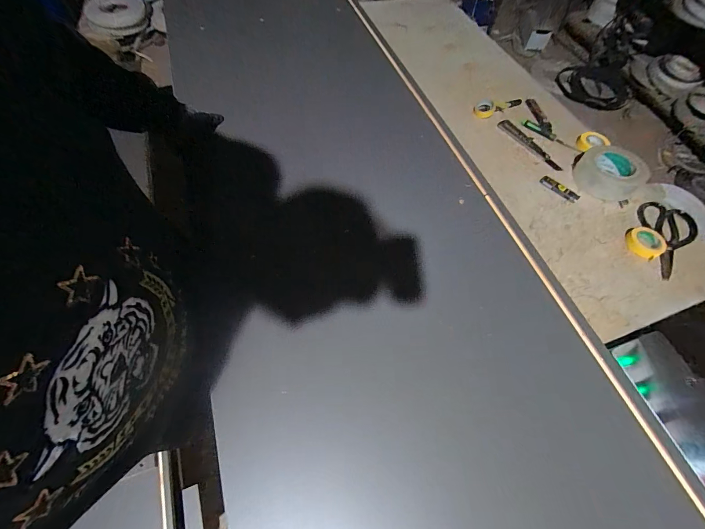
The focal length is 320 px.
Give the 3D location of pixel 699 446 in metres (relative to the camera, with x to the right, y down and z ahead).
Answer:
(0.732, 0.383, 0.656)

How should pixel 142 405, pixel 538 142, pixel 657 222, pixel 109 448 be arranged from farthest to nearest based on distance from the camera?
pixel 538 142
pixel 657 222
pixel 142 405
pixel 109 448

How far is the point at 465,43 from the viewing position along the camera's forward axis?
94.9 cm

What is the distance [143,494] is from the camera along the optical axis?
0.905 metres

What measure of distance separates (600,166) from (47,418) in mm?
925

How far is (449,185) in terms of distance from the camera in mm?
654

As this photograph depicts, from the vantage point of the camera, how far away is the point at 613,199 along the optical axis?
665mm

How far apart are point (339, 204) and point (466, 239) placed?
0.263 m

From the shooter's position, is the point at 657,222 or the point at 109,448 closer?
the point at 109,448

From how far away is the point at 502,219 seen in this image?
23.49 inches

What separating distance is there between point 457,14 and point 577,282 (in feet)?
3.153

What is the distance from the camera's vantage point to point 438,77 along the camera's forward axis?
103.3 centimetres

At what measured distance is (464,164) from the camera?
0.637 m

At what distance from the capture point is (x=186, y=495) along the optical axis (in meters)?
0.958

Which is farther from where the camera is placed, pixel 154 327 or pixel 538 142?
pixel 538 142

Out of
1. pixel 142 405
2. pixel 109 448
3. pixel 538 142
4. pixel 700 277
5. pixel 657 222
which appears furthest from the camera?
pixel 538 142

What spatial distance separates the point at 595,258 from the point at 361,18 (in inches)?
33.88

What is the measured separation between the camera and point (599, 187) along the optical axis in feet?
2.206

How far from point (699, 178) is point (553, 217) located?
7.346ft

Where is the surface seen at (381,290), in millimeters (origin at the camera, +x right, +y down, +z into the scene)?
(50, 44, 536)

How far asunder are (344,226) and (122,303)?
15.26 inches

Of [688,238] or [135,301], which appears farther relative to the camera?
[688,238]

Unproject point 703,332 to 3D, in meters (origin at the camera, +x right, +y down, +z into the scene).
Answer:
(0.807, 0.156, 0.716)
